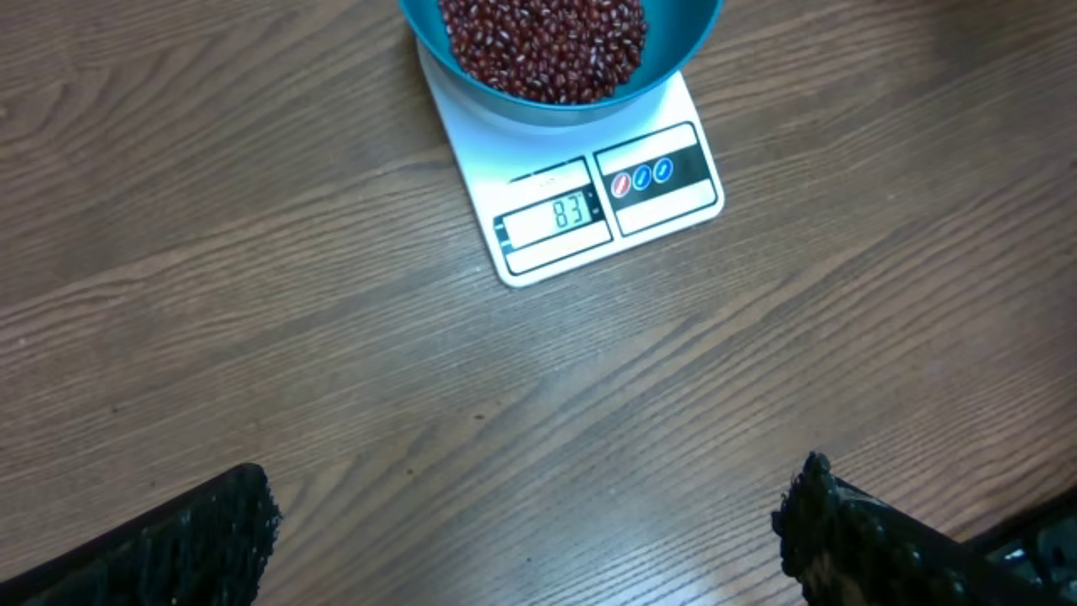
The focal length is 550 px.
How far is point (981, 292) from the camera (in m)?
0.372
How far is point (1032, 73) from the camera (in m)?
0.390
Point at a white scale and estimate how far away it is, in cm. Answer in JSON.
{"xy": [593, 187], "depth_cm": 33.7}
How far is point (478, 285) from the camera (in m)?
0.346
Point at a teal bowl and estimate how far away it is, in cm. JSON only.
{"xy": [667, 44], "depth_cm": 30.2}
